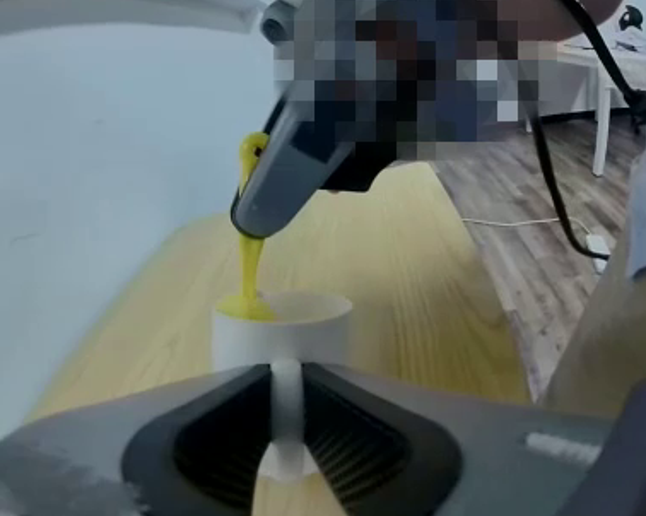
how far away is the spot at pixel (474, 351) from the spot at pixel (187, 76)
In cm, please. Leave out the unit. 101
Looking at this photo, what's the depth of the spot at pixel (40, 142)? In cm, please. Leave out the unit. 27
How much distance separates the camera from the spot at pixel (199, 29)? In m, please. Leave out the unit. 0.72
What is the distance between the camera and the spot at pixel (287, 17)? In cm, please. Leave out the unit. 11
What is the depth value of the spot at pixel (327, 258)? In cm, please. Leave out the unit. 34
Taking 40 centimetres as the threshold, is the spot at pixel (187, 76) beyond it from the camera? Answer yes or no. Yes
